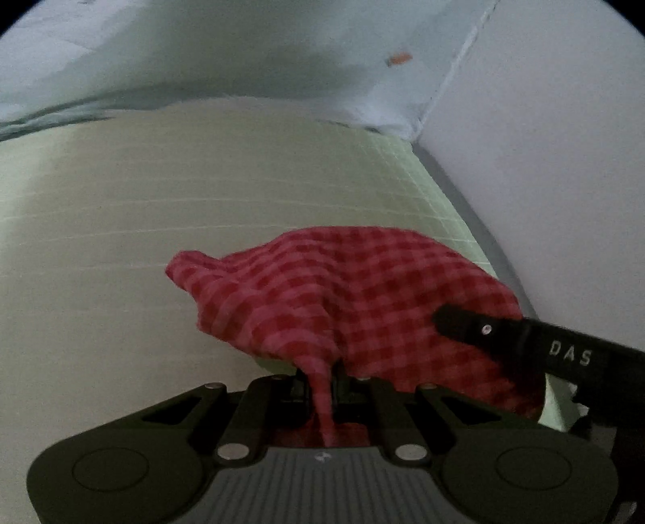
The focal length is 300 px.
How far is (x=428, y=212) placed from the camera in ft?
1.406

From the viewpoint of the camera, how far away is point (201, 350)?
226 mm

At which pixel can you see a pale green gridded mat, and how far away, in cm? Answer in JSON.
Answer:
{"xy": [161, 210], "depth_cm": 28.8}

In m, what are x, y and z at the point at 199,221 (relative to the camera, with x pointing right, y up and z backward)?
(-0.131, 0.077, -0.294)

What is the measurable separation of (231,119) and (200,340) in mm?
393

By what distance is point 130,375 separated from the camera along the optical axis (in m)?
0.195

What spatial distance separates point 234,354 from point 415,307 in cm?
14.5

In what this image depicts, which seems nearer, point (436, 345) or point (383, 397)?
point (383, 397)

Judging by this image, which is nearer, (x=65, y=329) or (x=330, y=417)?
(x=330, y=417)

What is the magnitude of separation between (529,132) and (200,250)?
52.0 cm

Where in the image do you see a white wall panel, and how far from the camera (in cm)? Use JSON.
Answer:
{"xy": [564, 161], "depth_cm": 31.4}

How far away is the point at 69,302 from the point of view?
0.201 meters

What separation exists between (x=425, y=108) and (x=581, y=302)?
0.497 meters

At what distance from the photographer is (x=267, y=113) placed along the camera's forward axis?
1.517ft

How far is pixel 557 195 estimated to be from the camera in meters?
0.344

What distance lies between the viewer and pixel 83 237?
9.41 inches

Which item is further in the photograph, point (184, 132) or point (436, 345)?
point (184, 132)

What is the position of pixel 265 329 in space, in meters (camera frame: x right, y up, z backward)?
(-0.026, -0.015, -0.130)

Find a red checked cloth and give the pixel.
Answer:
(355, 298)

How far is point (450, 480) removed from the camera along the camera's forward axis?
0.158ft
